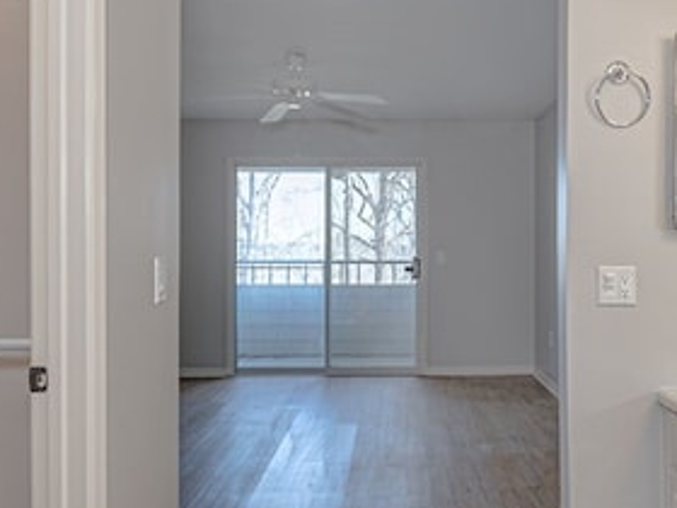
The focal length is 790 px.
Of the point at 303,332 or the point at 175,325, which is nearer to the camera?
the point at 175,325

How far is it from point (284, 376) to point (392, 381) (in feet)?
3.40

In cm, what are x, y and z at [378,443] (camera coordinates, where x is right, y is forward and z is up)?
(27, 503, -118)

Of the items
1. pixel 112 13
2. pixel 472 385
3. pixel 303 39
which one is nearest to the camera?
pixel 112 13

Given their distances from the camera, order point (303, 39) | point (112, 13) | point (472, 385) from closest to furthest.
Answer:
point (112, 13) → point (303, 39) → point (472, 385)

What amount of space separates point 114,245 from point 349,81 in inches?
156

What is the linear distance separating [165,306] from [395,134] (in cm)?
521

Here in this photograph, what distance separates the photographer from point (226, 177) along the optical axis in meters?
7.60

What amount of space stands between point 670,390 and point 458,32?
271 centimetres

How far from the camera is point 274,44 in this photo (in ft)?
15.6

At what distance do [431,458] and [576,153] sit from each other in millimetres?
2785

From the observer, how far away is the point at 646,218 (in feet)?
7.51

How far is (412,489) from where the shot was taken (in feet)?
13.4

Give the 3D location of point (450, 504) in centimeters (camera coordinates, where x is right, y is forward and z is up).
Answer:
(55, 382, -120)

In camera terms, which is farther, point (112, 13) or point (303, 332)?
point (303, 332)

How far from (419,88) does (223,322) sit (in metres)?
3.03

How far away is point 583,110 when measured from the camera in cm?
229

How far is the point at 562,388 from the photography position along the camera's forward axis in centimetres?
239

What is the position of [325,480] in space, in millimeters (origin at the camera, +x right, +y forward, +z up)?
(-51, 4293, -1188)

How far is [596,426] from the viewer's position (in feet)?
7.63

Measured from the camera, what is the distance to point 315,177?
24.8ft

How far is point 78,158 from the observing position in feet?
6.13

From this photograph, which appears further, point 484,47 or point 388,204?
point 388,204
